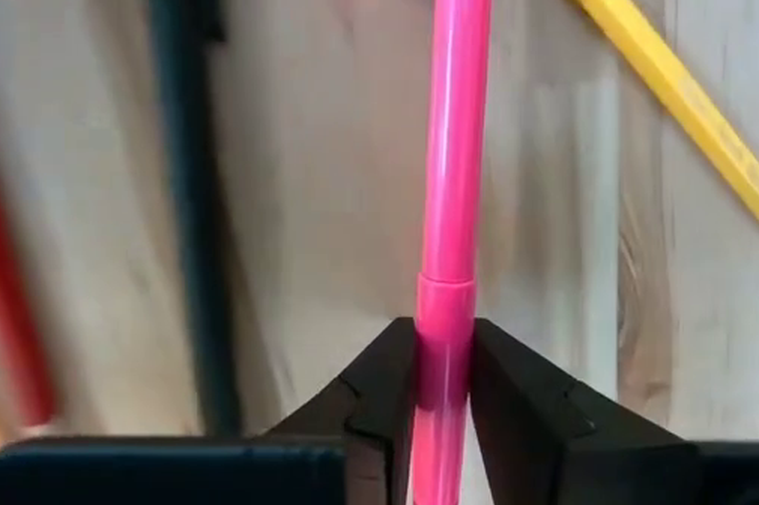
Measured from the fingertips in the gripper frame, the yellow pencil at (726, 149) lies 6.3cm to the right, 4.1cm up and 1.5cm forward.
Aligning the claw with the pink pen in the tool frame takes 0.4cm to the left and 2.3cm up.
